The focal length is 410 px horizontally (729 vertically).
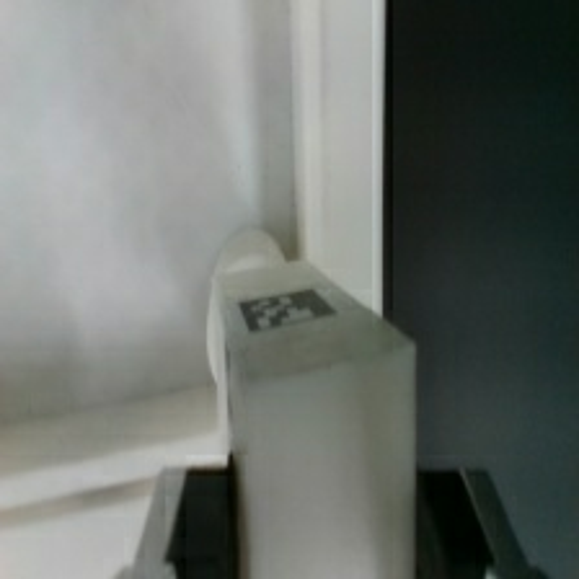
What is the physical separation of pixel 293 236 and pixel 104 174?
0.073 m

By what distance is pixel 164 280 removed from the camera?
0.163 meters

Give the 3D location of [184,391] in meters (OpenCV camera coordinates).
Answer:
(-0.045, 0.025, 0.169)

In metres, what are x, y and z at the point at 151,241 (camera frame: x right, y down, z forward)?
(-0.056, -0.010, 0.160)

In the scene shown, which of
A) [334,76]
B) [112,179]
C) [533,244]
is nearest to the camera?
[334,76]

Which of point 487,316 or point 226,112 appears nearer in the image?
point 226,112

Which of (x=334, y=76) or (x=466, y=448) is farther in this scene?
(x=466, y=448)

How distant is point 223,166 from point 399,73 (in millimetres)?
73

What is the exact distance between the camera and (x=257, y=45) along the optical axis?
0.154 metres

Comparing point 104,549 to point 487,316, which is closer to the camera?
point 104,549

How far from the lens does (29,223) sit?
6.01 inches

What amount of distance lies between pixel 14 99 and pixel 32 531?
86 millimetres

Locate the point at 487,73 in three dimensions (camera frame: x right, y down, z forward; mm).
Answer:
(80, -49, 169)

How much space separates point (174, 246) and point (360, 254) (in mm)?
73

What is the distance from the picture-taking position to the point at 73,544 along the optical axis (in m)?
0.146

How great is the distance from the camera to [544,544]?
0.697ft

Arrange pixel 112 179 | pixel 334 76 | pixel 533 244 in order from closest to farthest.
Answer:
pixel 334 76 → pixel 112 179 → pixel 533 244

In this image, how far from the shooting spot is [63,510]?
144mm

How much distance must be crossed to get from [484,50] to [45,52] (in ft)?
0.550

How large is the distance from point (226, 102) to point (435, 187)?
9.0 cm

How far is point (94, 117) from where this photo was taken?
15.0cm

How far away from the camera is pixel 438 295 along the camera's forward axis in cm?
18.3

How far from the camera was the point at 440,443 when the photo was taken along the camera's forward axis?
19.5cm
